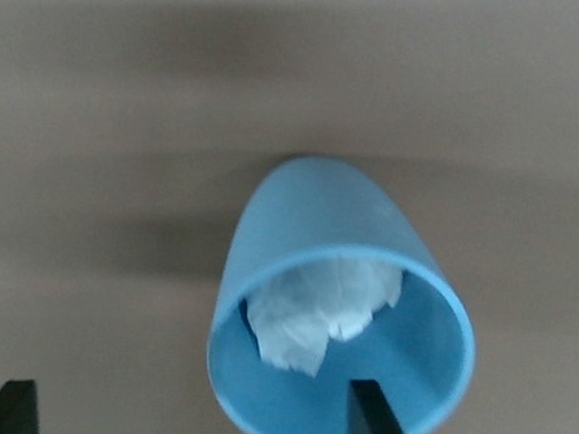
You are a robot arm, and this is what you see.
greater camera distance (the cup seen at (318,215), the point at (496,263))	point at (496,263)
greater camera distance (the point at (397,425), the point at (221,221))	point at (221,221)
greater camera distance (the point at (403,349), the point at (229,238))	point at (229,238)
greater camera distance (the point at (420,104), the point at (501,325))	point at (501,325)
the point at (420,104) → the cup seen at (318,215) length (centimeters)	9.0
